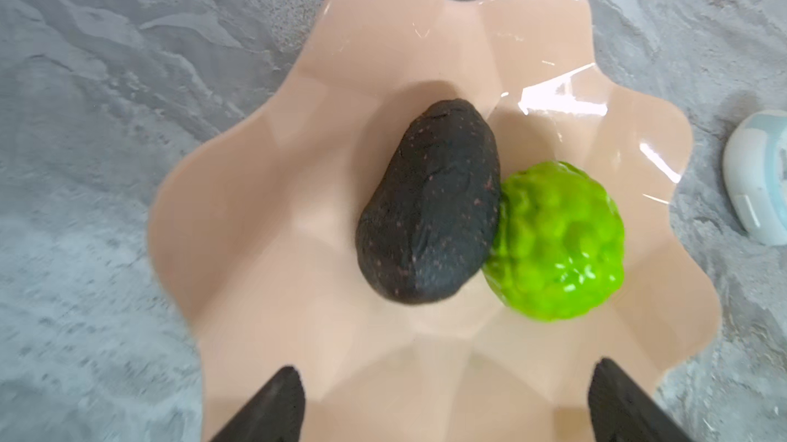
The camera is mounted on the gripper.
Which side of the small white clock @ 774,173, right or left in the camera view, faces away from the bright green bumpy ball @ 553,265?
Answer:
right
In the camera's view, should the gripper head right or left to get from the small white clock @ 774,173 to the bright green bumpy ball @ 553,265?
Answer:
left
Advising a photographer using on-camera flash on two matching objects: which risks being underexposed, the bright green bumpy ball @ 553,265 or the small white clock @ 774,173?
Answer:
the small white clock
Sorting objects by depth in ascending order, with depth measured from the camera, which comes first, the bright green bumpy ball @ 553,265 or the small white clock @ 774,173?
Answer:
the bright green bumpy ball
